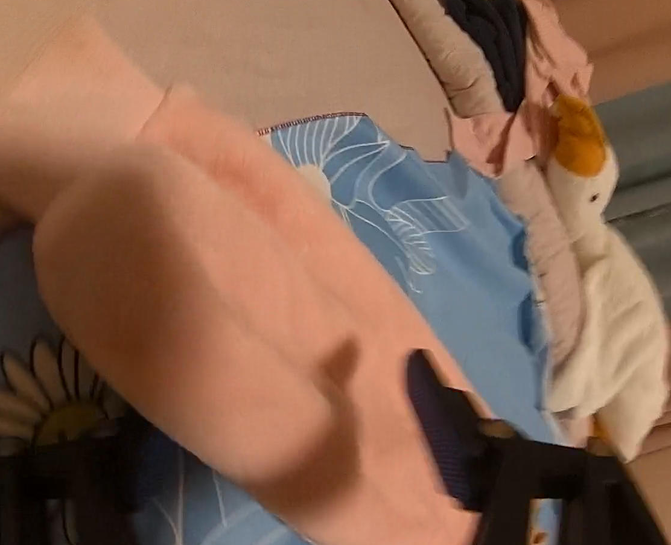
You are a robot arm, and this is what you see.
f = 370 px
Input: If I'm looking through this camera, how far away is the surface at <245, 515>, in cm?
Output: Roughly 11.4 cm
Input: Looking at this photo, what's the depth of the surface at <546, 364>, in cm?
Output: Roughly 43.5 cm
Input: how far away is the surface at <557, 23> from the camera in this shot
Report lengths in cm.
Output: Roughly 39.2 cm
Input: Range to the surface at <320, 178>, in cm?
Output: Roughly 18.3 cm
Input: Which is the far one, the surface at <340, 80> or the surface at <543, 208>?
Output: The surface at <543, 208>
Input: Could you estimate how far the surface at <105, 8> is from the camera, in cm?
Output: Roughly 10.4 cm
